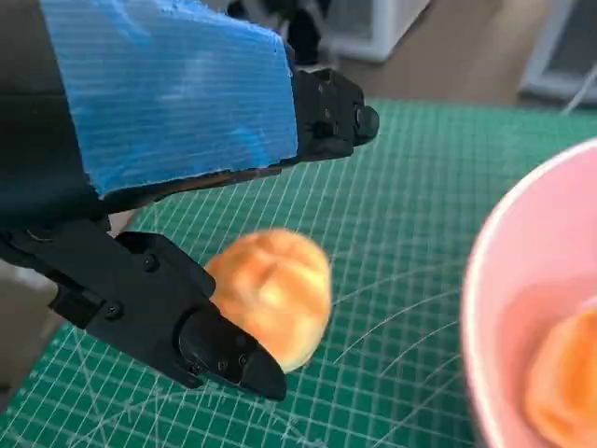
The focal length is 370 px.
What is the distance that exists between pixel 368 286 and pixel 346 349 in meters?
0.041

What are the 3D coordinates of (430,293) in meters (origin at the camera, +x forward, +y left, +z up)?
(0.210, -0.077, -0.039)

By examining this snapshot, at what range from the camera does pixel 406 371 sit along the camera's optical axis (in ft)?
0.612

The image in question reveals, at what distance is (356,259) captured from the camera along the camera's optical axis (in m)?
0.231

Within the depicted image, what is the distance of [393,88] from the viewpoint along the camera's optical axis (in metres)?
1.124

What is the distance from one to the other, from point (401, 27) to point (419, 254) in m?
1.126

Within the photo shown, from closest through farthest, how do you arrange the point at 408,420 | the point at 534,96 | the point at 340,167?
1. the point at 408,420
2. the point at 340,167
3. the point at 534,96

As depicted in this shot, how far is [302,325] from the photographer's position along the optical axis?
0.169 m

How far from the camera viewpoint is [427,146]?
0.932 feet

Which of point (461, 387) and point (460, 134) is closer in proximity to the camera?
point (461, 387)

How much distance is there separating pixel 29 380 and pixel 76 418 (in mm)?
42

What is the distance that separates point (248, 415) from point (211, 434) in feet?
0.066

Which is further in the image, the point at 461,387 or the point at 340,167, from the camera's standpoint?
the point at 340,167

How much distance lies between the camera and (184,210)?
0.909 ft

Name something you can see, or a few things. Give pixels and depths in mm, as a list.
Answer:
- round bun [270,295]: 170 mm

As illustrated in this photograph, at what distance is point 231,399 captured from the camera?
18.9 cm

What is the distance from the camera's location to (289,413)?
0.182 meters

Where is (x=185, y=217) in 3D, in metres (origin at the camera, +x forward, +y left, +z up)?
(0.273, 0.084, 0.007)
